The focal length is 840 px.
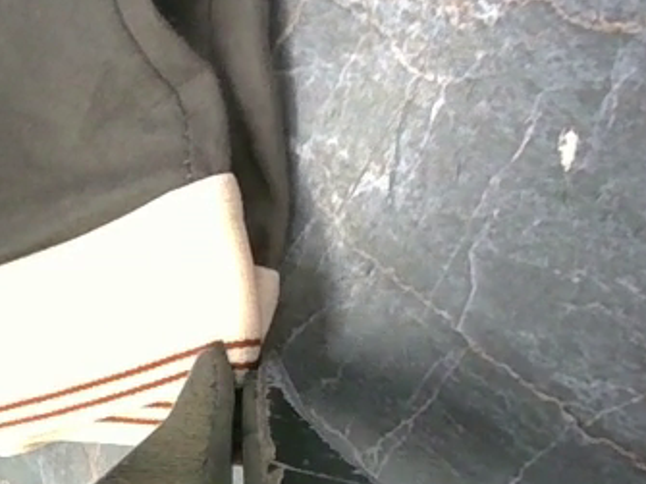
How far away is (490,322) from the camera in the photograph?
0.135m

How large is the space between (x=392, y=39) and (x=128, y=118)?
0.176ft

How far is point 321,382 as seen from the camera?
0.149 meters

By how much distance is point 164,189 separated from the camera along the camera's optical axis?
0.156 meters

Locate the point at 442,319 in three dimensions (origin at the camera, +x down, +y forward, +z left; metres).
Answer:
(0.013, 0.138, -0.019)

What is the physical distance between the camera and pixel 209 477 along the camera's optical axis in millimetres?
88

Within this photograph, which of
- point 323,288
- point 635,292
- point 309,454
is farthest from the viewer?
point 323,288

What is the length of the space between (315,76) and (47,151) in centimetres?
6.1

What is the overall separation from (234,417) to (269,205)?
0.158 feet

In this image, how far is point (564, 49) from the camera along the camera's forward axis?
0.420 feet

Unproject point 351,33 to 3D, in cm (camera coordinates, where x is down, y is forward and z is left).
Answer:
(-3.5, 14.1, -0.4)

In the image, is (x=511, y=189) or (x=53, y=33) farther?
(x=53, y=33)

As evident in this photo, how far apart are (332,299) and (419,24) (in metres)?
0.048

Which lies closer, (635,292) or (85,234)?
(635,292)

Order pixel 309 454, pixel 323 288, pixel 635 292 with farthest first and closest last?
pixel 323 288
pixel 635 292
pixel 309 454

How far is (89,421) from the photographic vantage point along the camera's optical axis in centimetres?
16.5

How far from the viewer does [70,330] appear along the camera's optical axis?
0.167 m

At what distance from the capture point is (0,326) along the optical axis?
0.176 m

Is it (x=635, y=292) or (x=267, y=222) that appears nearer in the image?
(x=635, y=292)

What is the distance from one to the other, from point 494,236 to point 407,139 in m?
0.021

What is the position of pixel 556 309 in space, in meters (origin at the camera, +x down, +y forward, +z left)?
(0.010, 0.131, -0.035)

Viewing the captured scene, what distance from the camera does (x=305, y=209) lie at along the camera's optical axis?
14.7 cm
